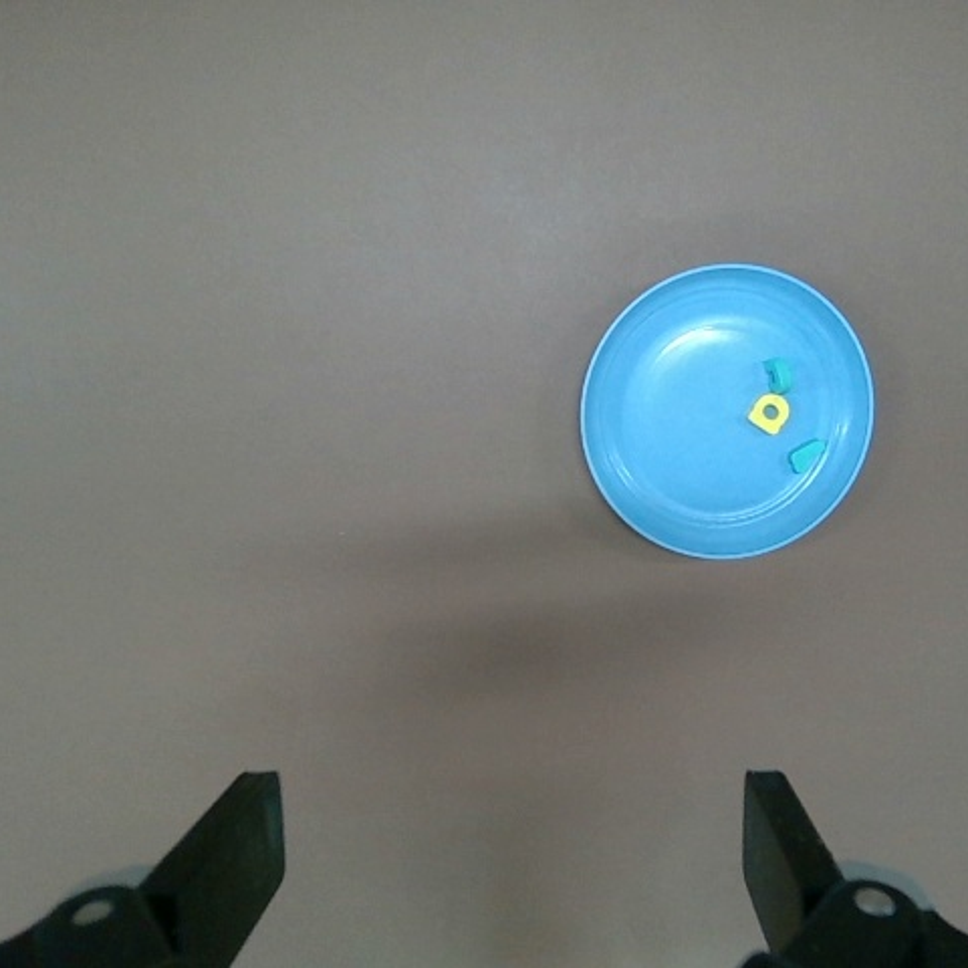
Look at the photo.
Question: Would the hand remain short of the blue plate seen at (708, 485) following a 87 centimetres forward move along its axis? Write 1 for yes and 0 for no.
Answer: 0

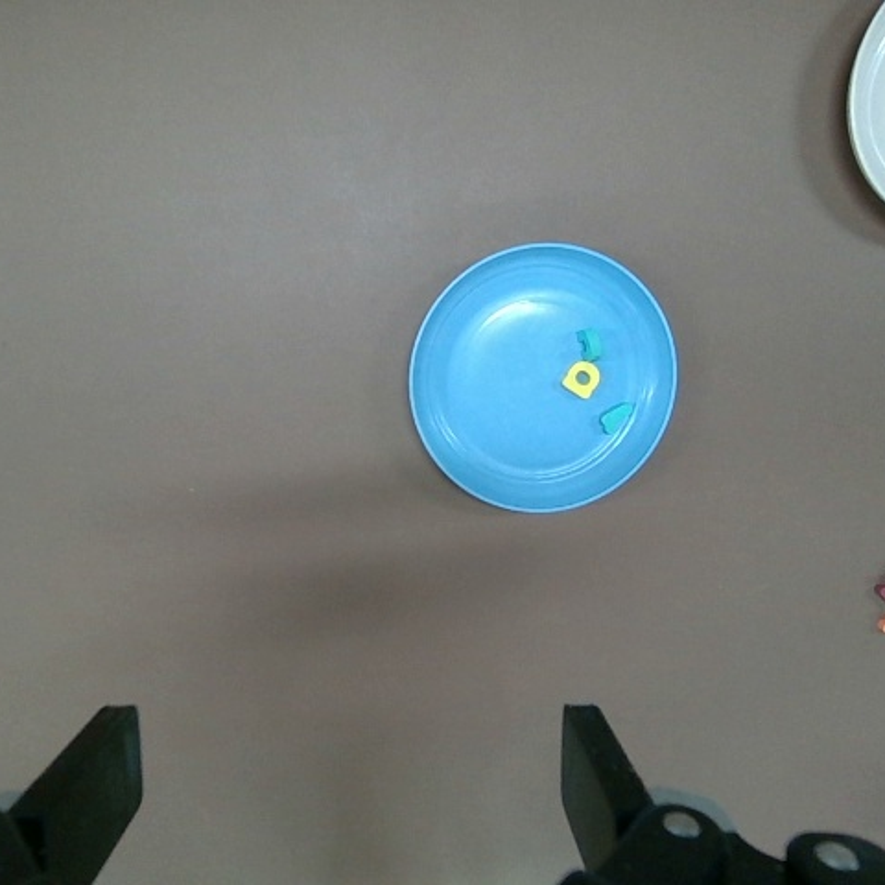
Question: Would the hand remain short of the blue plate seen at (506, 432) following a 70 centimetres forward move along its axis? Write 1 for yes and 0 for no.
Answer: 0

